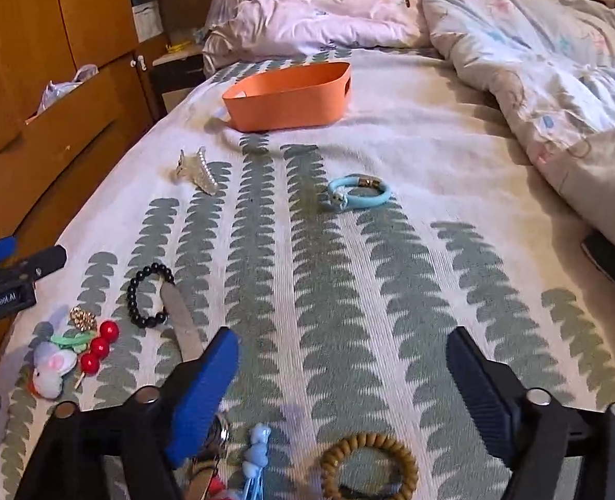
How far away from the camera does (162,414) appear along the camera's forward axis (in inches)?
2.76

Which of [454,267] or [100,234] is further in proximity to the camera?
[100,234]

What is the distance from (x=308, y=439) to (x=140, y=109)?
177.1 centimetres

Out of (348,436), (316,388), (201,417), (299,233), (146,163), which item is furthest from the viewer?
(146,163)

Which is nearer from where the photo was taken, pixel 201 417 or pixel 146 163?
pixel 201 417

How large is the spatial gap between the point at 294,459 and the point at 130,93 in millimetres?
1734

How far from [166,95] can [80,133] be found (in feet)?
2.43

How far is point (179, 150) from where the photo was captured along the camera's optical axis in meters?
0.47

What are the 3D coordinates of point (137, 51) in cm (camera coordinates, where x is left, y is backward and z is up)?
(92.1, -126.6, 101.5)

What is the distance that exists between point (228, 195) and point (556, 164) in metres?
0.40

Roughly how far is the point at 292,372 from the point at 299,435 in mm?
44

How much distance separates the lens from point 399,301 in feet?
0.73

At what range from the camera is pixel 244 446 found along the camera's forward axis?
17.8 cm

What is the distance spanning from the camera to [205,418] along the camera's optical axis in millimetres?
81

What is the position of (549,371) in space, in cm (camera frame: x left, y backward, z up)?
(-16.6, -16.5, -8.6)

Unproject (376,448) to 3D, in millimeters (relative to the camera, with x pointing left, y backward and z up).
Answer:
(-38, -161, -118)

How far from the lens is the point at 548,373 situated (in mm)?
164

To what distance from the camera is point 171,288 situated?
0.925 feet

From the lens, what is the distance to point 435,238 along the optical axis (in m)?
0.26

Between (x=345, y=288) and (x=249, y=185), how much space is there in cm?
21.4

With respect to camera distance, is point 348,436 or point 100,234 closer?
point 348,436

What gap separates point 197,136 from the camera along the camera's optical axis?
0.50 metres

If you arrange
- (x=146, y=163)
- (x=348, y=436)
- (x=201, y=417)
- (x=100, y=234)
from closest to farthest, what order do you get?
(x=201, y=417) → (x=348, y=436) → (x=100, y=234) → (x=146, y=163)
